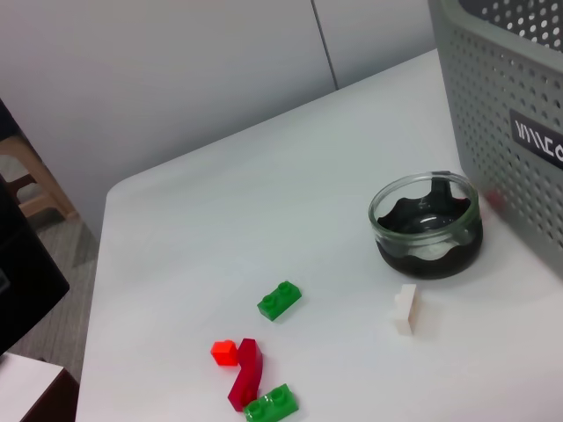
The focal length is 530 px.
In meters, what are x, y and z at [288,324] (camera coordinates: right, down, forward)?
(0.002, 0.081, 0.388)

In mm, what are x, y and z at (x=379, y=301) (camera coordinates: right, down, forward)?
(66, 62, 377)

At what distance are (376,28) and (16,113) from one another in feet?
1.483

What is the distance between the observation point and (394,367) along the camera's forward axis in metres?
0.330

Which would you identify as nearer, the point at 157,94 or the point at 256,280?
the point at 256,280

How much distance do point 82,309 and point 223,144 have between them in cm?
136.3

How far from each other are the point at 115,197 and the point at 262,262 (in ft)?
0.919

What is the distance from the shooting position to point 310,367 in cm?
35.2

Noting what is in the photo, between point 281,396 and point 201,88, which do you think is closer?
point 281,396

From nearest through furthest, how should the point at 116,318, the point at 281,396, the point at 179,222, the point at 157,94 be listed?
the point at 281,396 → the point at 116,318 → the point at 179,222 → the point at 157,94

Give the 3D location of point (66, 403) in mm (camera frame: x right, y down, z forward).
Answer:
(-312, 270, 761)

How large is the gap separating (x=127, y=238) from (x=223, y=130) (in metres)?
0.212

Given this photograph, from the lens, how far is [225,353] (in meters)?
0.367

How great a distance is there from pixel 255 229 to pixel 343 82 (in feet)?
0.971

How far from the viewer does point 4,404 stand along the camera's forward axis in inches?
28.64

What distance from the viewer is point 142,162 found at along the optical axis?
705 millimetres

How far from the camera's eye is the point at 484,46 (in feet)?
1.019

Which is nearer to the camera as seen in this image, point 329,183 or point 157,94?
point 329,183

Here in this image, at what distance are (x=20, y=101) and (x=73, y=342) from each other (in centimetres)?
124.7

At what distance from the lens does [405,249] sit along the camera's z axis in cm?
35.4

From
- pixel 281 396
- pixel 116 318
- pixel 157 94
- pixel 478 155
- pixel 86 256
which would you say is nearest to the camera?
pixel 281 396

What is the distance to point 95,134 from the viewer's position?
0.673 metres

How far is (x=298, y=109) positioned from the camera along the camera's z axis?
678 millimetres
